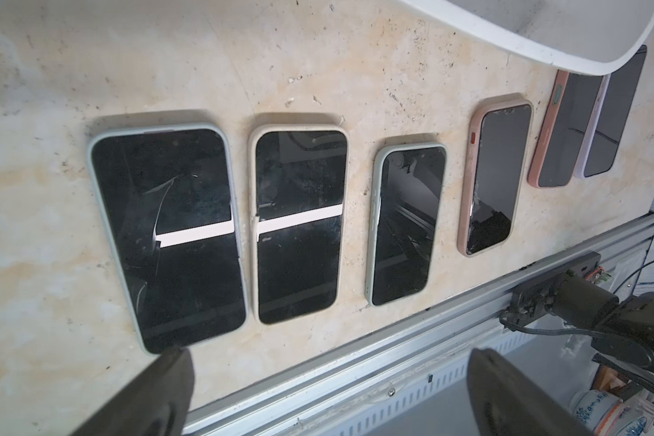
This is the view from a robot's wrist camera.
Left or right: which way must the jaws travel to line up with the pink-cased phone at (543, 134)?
right
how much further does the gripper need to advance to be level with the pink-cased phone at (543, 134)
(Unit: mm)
255
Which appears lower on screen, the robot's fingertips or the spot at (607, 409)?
the spot at (607, 409)
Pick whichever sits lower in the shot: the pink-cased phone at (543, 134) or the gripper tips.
the gripper tips
